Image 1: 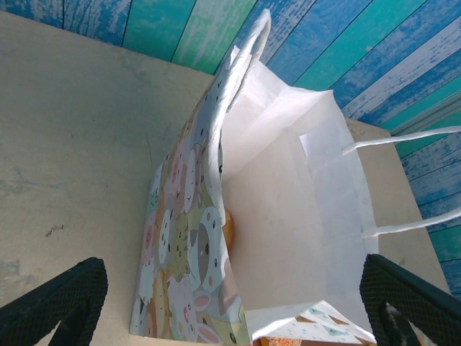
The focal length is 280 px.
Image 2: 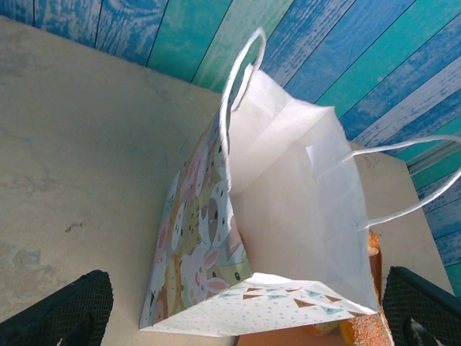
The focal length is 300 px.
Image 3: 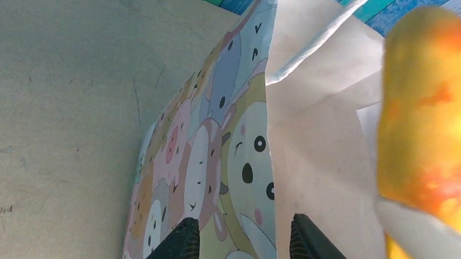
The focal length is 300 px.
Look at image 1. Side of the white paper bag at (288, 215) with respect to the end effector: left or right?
Right, as far as I can tell.

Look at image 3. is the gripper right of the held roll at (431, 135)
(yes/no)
No

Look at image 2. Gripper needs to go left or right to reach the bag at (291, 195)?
For the bag at (291, 195), it's right.

